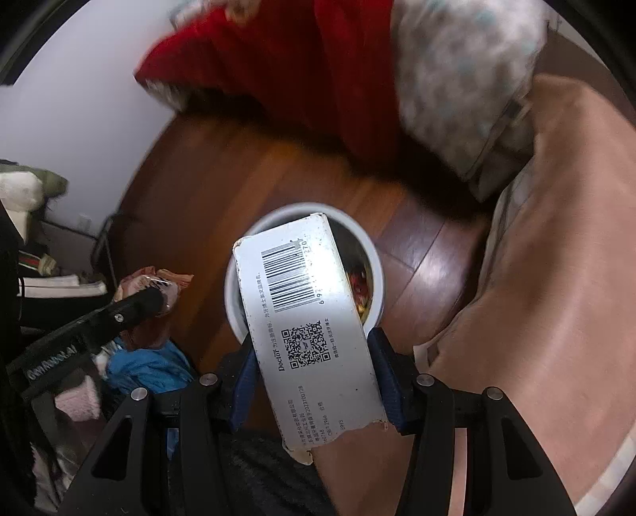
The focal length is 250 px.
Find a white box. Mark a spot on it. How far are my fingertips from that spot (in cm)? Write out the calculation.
Where the fingertips would meet: at (317, 337), depth ≈ 12.9 cm
White box: at (314, 314), depth ≈ 11.1 cm
Forward = object depth − fingertip depth = 11.1 − 12.9 = -1.8 cm
Right of the fingertips ≈ -0.2 cm
Down from the fingertips ≈ -1.6 cm
Total distance = √(forward² + right² + down²) = √((-1.8)² + (-0.2)² + (-1.6)²) = 2.4 cm
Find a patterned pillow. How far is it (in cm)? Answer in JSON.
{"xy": [465, 83], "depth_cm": 21.1}
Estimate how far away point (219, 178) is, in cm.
82.9
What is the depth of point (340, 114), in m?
0.45
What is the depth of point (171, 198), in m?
0.93
